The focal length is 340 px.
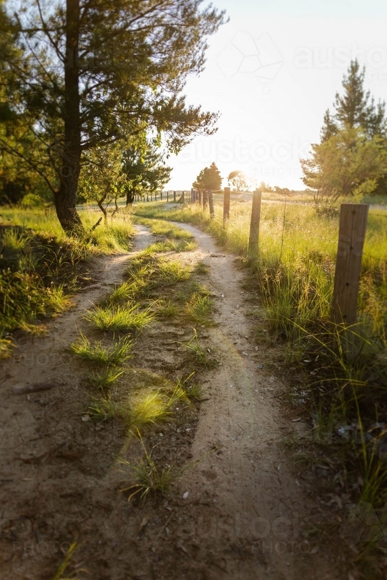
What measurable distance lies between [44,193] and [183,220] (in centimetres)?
927

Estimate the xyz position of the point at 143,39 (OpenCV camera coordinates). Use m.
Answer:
(-0.90, -4.51, 6.07)

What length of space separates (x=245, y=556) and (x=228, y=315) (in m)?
2.99

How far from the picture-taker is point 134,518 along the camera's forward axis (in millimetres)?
2027

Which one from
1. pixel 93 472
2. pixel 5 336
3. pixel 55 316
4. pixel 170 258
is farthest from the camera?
pixel 170 258

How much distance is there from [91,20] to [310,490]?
23.4 ft

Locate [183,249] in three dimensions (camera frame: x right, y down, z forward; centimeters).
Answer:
(-24, -100, 836)

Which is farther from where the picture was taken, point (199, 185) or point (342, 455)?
point (199, 185)

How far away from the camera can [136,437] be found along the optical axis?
2.59m

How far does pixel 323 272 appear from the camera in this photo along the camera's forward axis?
4297 mm

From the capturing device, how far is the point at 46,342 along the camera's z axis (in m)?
3.63

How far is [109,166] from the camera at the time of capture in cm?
791

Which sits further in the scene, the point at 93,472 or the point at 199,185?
the point at 199,185

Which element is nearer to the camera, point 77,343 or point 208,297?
point 77,343

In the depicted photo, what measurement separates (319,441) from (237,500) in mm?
763

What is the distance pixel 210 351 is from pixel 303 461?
158 centimetres

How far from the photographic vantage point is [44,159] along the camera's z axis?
5.98 meters

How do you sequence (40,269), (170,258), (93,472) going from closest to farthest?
1. (93,472)
2. (40,269)
3. (170,258)

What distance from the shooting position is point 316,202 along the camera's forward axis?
50.2 ft

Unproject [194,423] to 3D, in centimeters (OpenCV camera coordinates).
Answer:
(1, 111, 281)

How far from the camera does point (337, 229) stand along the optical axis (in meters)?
5.81

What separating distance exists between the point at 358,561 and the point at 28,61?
6816mm

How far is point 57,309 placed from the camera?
170 inches
